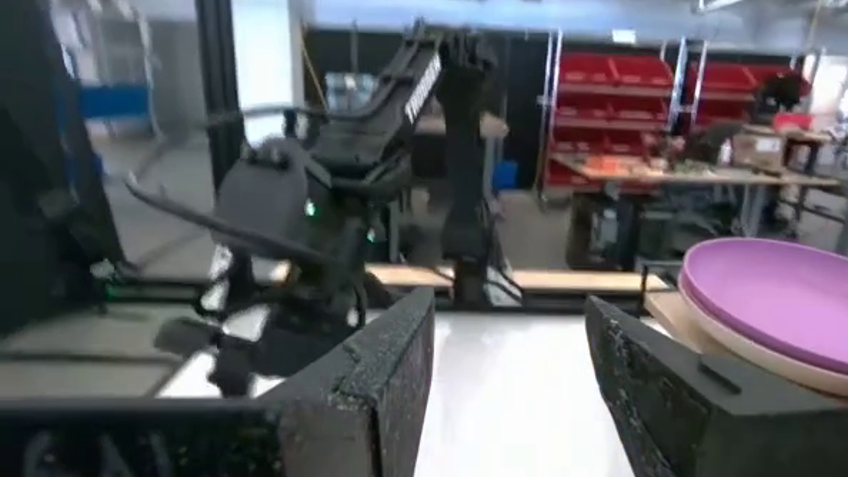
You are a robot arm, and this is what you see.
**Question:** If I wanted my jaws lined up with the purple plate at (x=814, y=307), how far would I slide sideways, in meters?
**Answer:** Right: 0.292m

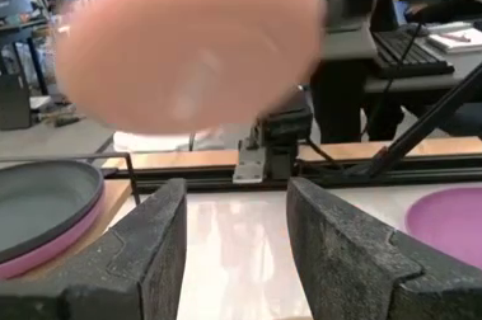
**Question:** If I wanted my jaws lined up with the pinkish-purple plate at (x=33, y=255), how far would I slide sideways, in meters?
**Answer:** Left: 0.143m

